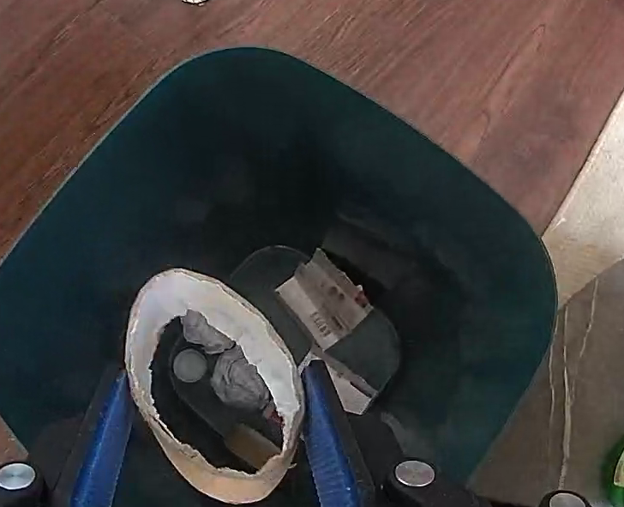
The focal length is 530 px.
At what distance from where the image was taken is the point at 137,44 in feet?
1.89

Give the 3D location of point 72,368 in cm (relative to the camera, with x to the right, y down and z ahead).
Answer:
(-14.6, 7.3, 29.7)

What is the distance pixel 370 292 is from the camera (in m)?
0.47

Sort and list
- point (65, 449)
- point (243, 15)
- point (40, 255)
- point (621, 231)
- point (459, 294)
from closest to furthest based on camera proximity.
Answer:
1. point (65, 449)
2. point (40, 255)
3. point (459, 294)
4. point (621, 231)
5. point (243, 15)

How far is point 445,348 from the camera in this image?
0.35 m

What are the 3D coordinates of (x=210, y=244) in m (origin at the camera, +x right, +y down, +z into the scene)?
(-0.082, -0.007, 0.421)

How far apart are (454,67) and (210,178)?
1.200 feet

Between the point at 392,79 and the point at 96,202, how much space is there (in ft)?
1.33

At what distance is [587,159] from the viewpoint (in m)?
0.54

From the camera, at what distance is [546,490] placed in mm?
328

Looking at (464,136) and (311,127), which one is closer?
(311,127)

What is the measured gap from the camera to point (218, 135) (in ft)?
0.99

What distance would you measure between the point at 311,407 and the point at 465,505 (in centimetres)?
4.8

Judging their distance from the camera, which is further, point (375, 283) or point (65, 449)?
point (375, 283)

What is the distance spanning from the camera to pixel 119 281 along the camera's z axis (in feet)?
1.07

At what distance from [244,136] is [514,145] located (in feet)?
1.16

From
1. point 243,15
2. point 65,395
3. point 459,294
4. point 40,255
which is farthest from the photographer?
point 243,15

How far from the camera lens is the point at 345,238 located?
0.44 m

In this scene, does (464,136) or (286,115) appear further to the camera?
(464,136)

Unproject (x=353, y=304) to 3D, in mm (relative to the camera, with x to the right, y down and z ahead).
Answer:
(38, 46, 477)

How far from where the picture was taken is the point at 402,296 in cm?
43.2

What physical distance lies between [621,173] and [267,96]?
466 mm

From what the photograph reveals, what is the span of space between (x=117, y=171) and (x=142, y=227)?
65 mm
